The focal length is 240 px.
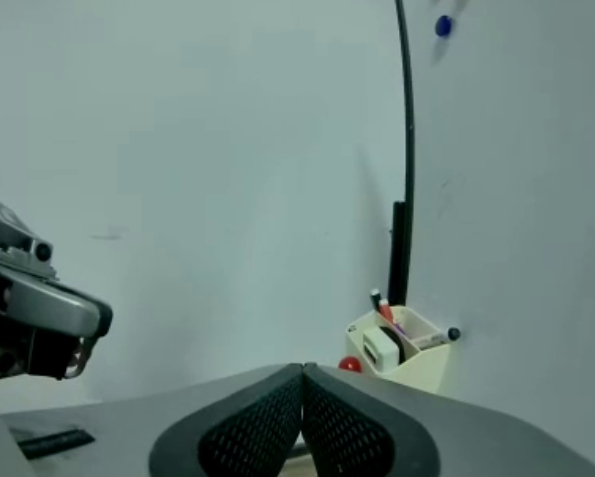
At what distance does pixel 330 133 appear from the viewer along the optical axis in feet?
2.535

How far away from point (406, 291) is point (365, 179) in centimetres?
56.1

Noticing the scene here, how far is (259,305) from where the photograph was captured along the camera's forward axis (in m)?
0.784

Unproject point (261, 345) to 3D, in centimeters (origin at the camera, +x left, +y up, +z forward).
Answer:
(13.1, -37.9, 80.1)

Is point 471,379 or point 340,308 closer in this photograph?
point 471,379

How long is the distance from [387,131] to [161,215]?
0.836 metres

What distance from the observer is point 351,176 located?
2.652ft

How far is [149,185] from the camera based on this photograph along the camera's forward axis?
2.169ft

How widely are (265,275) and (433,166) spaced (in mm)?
610

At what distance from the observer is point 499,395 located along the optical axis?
6.49 inches

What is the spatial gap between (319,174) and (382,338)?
2.049ft

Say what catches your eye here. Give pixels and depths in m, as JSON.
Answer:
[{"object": "eraser", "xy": [389, 345], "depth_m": 0.239}]

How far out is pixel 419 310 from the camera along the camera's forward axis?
317 mm

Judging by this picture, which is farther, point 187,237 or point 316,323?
point 316,323

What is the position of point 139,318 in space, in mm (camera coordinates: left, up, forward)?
(526, -262, 692)

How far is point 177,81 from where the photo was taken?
25.15 inches

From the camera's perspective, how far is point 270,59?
69.6 centimetres

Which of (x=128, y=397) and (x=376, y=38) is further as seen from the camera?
(x=376, y=38)
